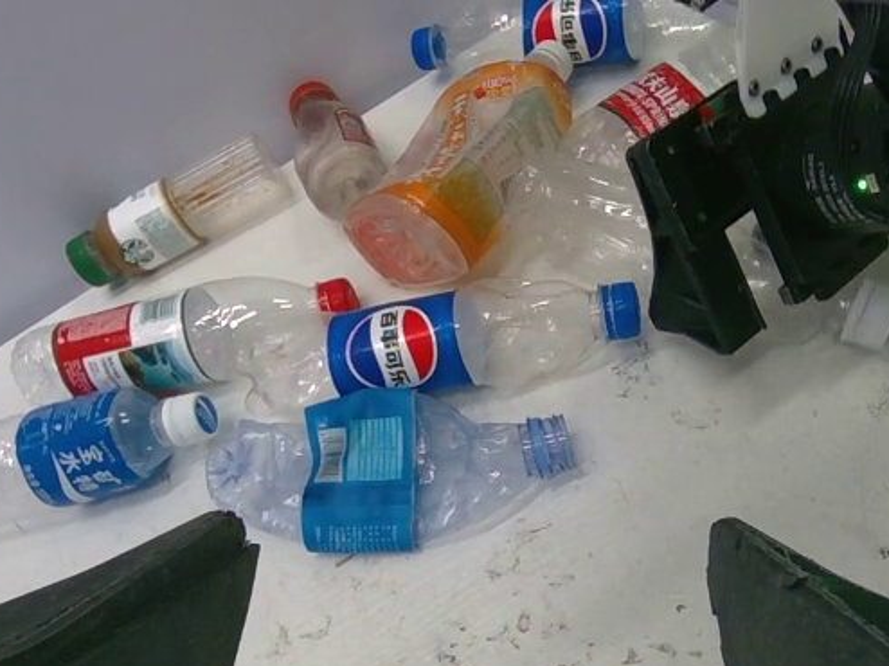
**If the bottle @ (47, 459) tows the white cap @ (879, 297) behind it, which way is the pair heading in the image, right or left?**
Left.

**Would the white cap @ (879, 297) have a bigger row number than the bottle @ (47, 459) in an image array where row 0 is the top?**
No.

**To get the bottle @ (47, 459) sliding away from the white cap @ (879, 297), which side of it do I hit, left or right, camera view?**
Right.

